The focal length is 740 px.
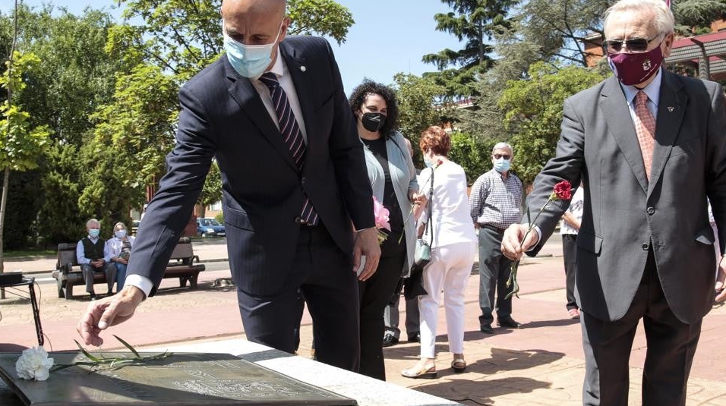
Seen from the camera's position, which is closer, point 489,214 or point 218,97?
point 218,97

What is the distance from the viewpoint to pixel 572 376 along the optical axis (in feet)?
19.3

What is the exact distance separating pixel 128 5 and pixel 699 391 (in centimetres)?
1329

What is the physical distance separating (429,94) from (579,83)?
8.02m

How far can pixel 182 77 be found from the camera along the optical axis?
14.3 m

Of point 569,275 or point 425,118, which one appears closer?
point 569,275

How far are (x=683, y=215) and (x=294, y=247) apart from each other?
1.54m

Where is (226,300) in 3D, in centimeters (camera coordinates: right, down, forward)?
(-234, 168, 1265)

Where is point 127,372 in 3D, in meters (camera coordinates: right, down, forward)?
(-0.70, 0.51, 2.19)

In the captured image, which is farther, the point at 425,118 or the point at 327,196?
the point at 425,118

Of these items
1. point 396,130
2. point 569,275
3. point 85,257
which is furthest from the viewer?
point 85,257

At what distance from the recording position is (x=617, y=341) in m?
3.14

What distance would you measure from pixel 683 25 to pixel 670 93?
127 ft

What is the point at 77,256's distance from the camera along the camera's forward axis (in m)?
14.1

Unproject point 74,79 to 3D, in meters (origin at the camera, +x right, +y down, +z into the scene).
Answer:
(-15.54, -6.66, 39.17)

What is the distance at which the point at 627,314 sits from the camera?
9.98ft

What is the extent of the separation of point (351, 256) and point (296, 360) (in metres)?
0.57

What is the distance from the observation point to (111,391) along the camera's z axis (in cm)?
192

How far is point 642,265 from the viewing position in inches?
117

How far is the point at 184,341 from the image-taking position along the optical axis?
8.06 metres

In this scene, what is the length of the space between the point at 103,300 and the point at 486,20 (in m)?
58.6

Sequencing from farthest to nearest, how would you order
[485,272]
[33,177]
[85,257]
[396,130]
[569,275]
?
[33,177] > [85,257] > [485,272] > [396,130] > [569,275]

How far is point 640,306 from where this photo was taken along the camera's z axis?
307 centimetres
